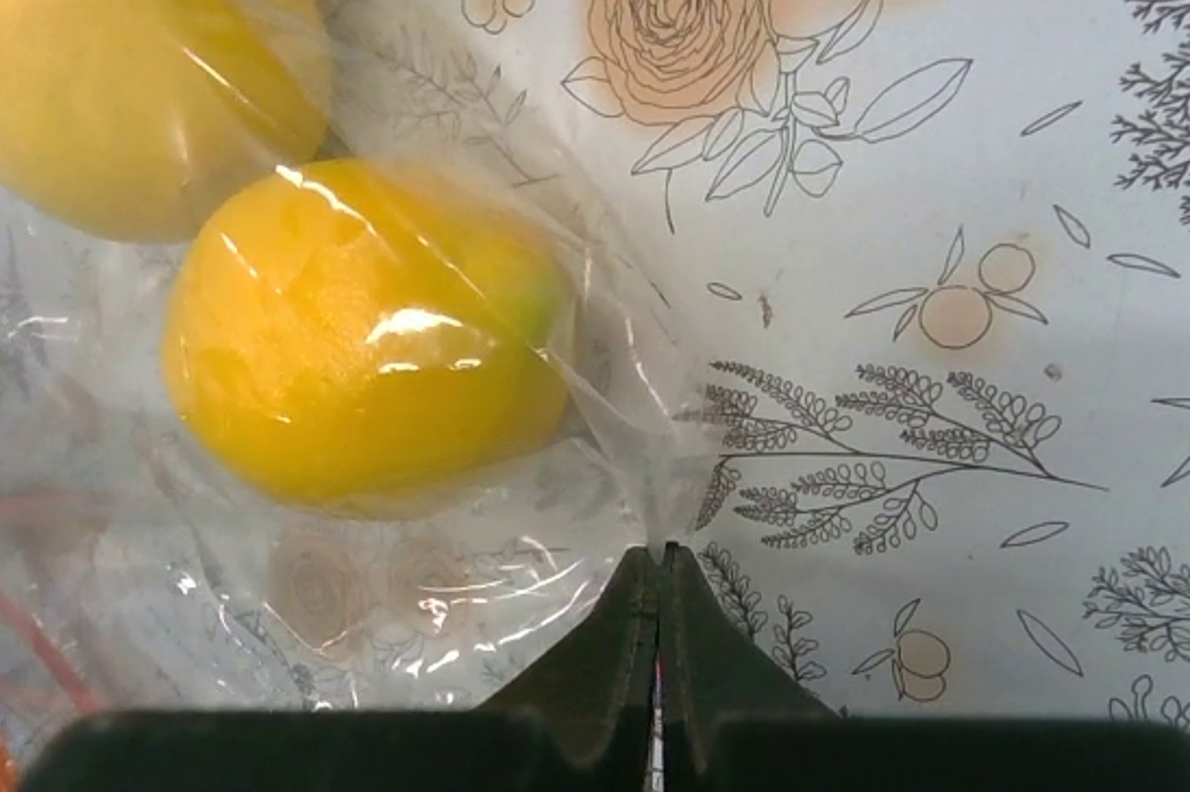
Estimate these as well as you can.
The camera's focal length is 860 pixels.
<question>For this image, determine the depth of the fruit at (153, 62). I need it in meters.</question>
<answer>~0.164 meters</answer>
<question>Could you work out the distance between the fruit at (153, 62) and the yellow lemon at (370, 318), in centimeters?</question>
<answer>~7.3 centimeters</answer>
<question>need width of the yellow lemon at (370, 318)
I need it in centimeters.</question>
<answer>~8.0 centimeters</answer>
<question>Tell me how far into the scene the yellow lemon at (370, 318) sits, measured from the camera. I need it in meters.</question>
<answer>~0.148 meters</answer>
